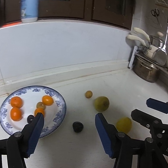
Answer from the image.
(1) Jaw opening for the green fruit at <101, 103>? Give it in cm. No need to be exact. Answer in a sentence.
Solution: The green fruit at <101, 103> is approximately 5 centimetres in width.
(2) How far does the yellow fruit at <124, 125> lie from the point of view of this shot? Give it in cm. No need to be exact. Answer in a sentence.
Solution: The yellow fruit at <124, 125> lies at roughly 23 centimetres from the camera.
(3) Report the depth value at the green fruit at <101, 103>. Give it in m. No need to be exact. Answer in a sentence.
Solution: Along the camera's viewing axis, the green fruit at <101, 103> is 0.29 metres out.
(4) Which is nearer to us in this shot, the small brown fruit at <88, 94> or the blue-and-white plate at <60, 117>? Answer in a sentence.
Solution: Out of the small brown fruit at <88, 94> and the blue-and-white plate at <60, 117>, closest to the camera is the blue-and-white plate.
